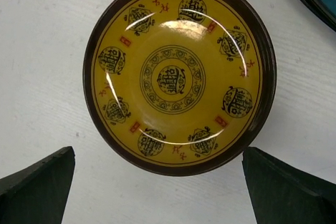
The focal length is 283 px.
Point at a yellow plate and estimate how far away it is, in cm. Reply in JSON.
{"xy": [178, 72], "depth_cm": 22.1}
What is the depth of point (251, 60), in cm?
19.7
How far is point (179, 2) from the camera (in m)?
0.209
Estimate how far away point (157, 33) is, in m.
0.222
